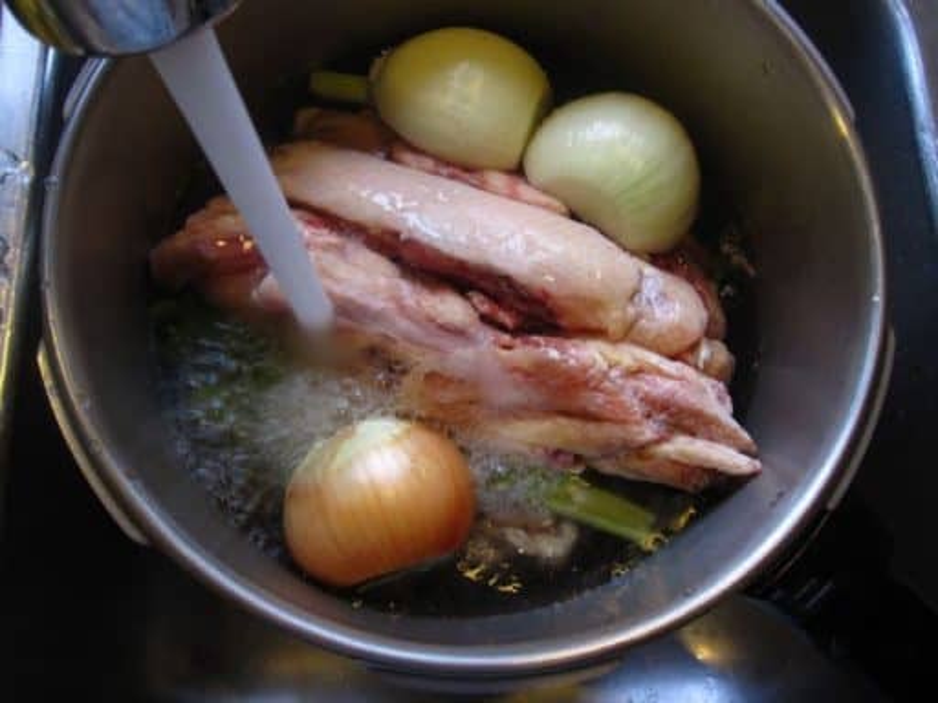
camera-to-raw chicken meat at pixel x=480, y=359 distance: 55.1cm
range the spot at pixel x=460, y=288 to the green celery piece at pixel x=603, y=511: 10.3cm
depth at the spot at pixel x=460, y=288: 56.6cm
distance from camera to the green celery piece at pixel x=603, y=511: 57.2cm
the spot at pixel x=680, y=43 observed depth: 59.3cm
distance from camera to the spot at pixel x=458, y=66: 58.5cm
